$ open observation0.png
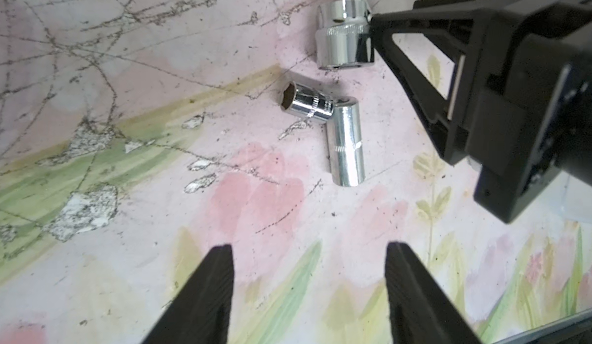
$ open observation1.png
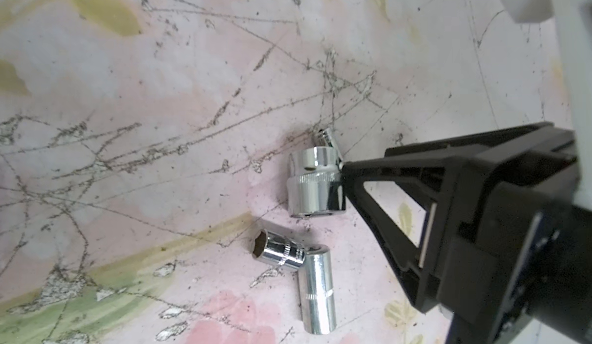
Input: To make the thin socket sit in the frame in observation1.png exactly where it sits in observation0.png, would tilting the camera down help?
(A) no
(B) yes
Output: (B)
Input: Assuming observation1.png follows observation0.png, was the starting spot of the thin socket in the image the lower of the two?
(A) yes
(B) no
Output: (B)
